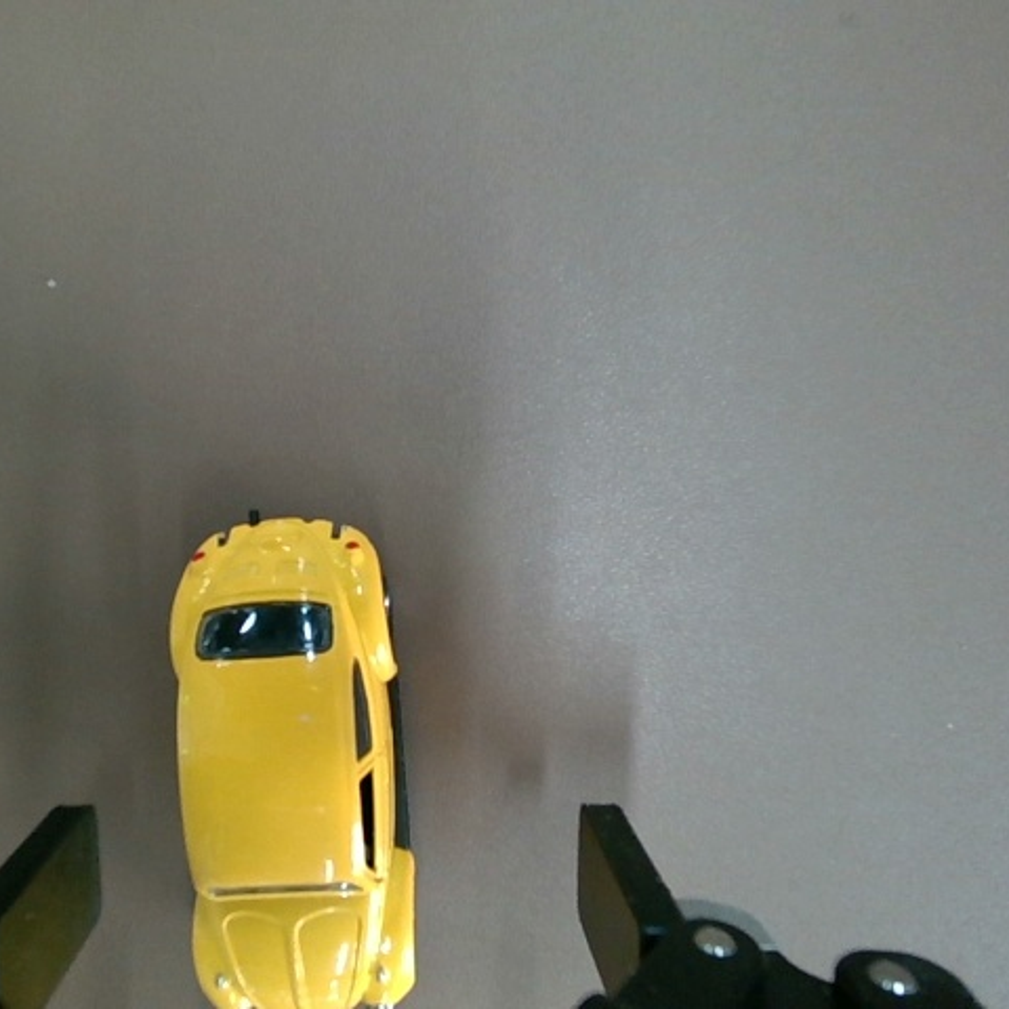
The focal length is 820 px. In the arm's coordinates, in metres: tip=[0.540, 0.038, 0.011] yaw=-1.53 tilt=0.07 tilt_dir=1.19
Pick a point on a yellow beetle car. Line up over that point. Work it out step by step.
Yellow beetle car: pixel (289, 766)
Going straight down, the gripper lands at: (340, 821)
Error right in the picture ≈ -0.007 m
Error up in the picture ≈ 0.016 m
Picture right, in the arm's axes = (cos(yaw), sin(yaw)) = (cos(-1.53), sin(-1.53)) = (0.041, -0.999)
Picture up, in the arm's axes = (-sin(yaw), cos(yaw)) = (0.999, 0.041)
Move = error right × picture right + error up × picture up = -0.007 × (0.041, -0.999) + 0.016 × (0.999, 0.041) = (0.016, 0.008) m
New position = tip + move = (0.540, 0.038) + (0.016, 0.008) = (0.556, 0.046) m
Length of the move = √(0.016² + 0.008²) = 0.018 m
Lined up to begin with (within 0.02 m)? 0.018 < 0.02, so yes
